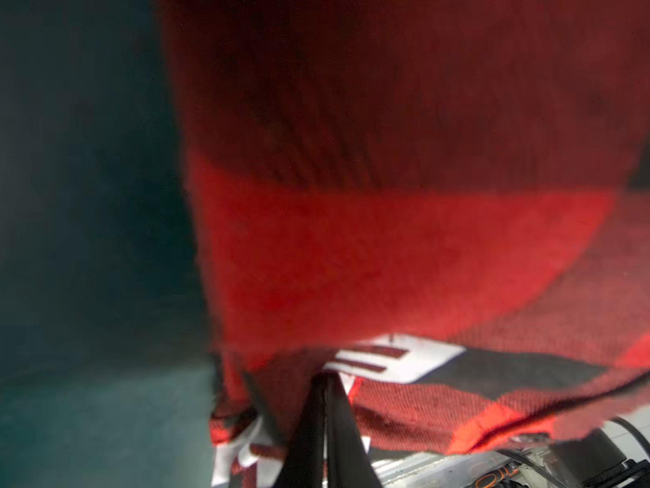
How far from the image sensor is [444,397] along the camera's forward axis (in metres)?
0.101

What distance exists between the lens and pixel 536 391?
0.107 m

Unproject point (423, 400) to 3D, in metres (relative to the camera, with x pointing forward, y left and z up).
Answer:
(0.101, -0.036, -0.054)

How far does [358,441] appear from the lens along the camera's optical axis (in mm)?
67

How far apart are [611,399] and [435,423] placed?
0.074m

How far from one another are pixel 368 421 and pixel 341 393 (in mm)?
37

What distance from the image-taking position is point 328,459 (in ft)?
0.219

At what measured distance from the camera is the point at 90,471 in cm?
9.8

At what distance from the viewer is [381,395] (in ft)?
0.324

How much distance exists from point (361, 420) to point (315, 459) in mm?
53

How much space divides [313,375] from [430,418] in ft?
0.186

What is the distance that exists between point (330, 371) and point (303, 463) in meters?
0.026

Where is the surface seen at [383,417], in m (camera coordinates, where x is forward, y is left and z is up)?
(0.108, -0.023, -0.064)

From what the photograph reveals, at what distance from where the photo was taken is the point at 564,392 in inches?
4.32

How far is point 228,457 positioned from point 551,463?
0.443 metres

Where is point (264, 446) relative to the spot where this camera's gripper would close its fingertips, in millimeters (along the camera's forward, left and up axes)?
(5, 21, -19)

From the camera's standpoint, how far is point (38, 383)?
6.7cm

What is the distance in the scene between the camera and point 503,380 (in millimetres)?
100

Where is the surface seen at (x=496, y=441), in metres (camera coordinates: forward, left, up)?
(0.123, -0.077, -0.082)
